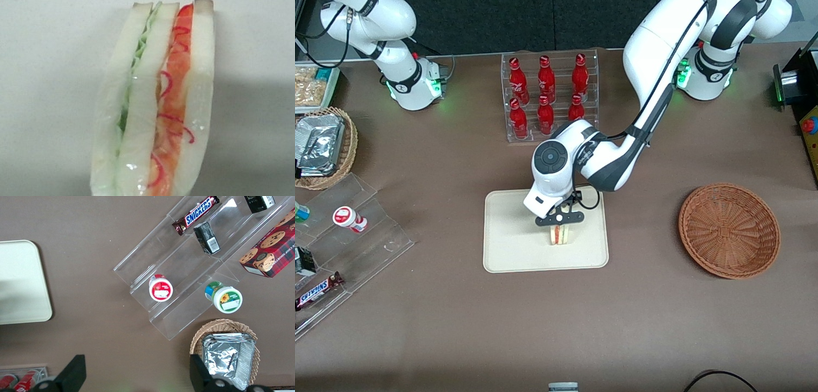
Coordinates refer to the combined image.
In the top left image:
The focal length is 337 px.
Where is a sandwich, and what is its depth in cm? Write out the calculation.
Position in the image: (153, 122)
Edges: (92, 144), (204, 155)
Size in pixels = √((204 − 92)² + (155 − 144)²) = 113 px
Real size ≈ 4.5 cm
Distance from the camera = focal length × real size ÷ size in pixels = 337 × 4.5 ÷ 113 = 13.4 cm
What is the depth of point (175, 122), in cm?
14.1
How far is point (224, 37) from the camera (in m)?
0.210
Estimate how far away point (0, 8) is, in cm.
21.2
